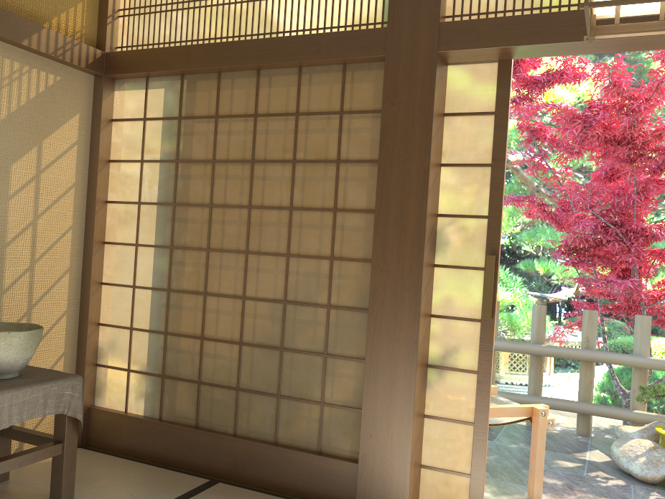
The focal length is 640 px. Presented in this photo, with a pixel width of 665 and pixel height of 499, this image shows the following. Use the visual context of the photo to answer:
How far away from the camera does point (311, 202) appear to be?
3.33 metres

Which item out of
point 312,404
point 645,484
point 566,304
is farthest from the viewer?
point 566,304

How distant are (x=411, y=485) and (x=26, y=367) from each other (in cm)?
196

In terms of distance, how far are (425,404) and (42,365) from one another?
2.16 metres

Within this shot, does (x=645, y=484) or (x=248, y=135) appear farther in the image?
(x=645, y=484)

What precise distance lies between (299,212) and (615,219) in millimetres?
3222

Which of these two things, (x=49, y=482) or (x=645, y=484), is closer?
(x=49, y=482)

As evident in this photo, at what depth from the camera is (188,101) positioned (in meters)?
3.67

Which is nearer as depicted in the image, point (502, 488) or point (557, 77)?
point (502, 488)

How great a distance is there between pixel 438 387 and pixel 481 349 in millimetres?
293

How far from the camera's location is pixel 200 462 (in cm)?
350

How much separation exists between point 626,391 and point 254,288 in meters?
4.17

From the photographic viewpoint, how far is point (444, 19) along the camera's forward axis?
3053mm

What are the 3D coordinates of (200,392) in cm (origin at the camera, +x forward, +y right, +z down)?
(358, -74, 80)

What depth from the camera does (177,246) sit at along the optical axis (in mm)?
3664

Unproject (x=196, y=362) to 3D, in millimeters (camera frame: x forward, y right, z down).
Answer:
(3595, -770, 642)

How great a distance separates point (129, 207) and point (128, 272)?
0.39 metres

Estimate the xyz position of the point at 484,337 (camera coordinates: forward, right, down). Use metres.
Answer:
(3.04, 0.73, 0.42)

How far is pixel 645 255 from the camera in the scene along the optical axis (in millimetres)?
5847

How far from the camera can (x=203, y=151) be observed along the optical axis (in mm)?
3617

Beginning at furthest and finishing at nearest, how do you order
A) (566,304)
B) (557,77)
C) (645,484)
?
1. (566,304)
2. (557,77)
3. (645,484)

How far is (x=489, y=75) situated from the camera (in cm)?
308

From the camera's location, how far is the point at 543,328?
5402 mm
